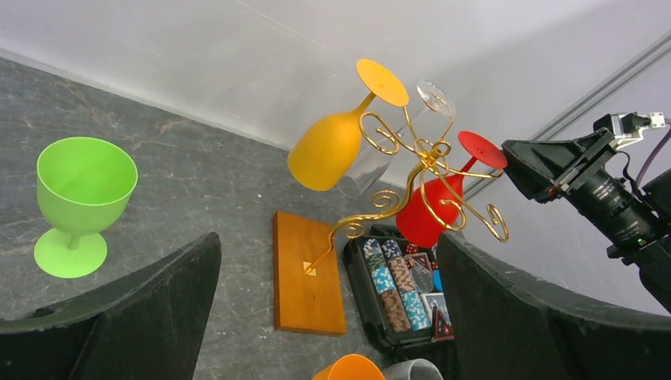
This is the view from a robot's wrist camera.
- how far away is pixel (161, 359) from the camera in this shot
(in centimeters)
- 9.5 centimeters
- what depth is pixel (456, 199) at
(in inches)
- 19.9 inches
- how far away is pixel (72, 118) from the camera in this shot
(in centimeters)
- 56.2 centimeters
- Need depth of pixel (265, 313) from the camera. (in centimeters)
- 54.9 centimeters
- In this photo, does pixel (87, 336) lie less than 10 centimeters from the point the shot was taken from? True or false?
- True
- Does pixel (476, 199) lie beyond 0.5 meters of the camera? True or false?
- True
